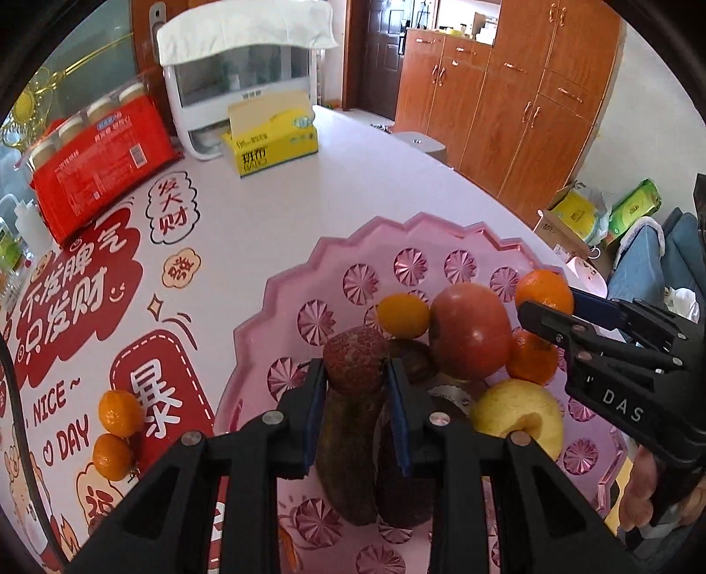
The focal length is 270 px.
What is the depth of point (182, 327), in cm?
21.1
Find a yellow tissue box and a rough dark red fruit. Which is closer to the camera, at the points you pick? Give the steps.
Yellow tissue box: pixel (285, 138), depth ≈ 33.6 cm
Rough dark red fruit: pixel (354, 355), depth ≈ 10.5 cm
Depths: 10.5 < 33.6
Closer: rough dark red fruit
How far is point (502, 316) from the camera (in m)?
0.154
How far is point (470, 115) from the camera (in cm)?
130.0
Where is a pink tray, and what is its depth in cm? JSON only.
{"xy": [332, 293], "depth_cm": 18.0}
